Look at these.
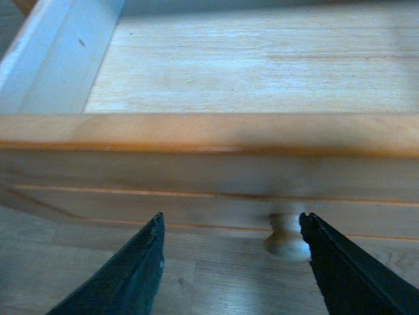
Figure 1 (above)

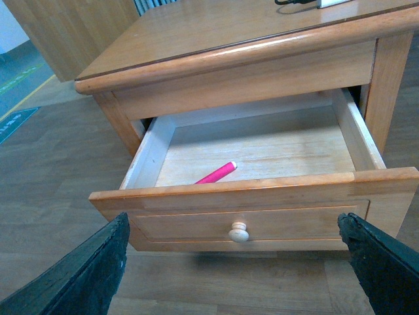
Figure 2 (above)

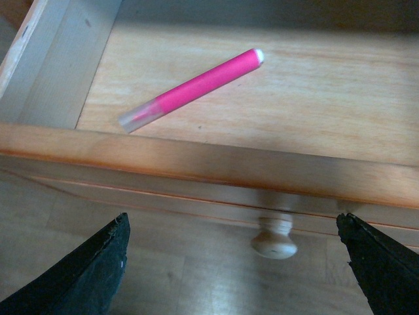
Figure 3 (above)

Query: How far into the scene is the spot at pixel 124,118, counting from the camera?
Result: approx. 21.6 cm
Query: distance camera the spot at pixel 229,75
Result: approx. 21.7 cm
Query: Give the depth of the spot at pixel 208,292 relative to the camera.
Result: approx. 44.1 cm
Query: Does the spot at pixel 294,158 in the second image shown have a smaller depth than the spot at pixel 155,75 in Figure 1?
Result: no
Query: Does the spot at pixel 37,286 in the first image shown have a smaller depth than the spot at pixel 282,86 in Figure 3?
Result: no
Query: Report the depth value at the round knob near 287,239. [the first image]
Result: approx. 10.8 cm
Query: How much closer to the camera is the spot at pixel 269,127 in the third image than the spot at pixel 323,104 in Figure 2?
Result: 29.6 cm
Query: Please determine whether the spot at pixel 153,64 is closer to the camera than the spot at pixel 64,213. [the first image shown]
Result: no
